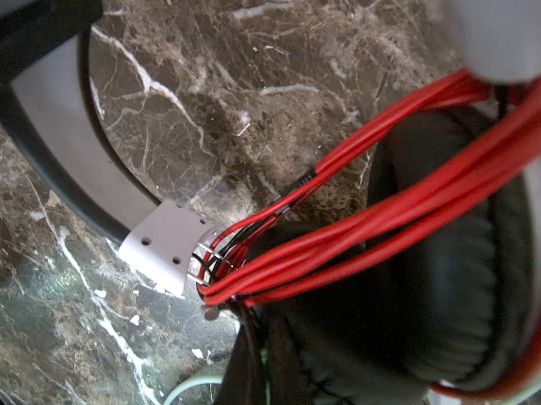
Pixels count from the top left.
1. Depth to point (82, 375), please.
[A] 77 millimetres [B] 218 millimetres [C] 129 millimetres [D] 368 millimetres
B
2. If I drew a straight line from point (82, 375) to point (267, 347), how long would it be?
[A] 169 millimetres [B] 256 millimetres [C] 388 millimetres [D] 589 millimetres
B
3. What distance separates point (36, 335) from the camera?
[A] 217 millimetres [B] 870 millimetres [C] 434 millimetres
A
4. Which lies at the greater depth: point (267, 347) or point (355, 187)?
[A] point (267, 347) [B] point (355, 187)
B
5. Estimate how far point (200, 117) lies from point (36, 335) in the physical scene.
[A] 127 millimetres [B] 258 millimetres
B
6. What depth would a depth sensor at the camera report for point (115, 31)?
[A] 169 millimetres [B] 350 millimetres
A
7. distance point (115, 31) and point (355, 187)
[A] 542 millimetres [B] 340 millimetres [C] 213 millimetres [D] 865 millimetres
C
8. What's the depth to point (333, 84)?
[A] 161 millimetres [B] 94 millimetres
A
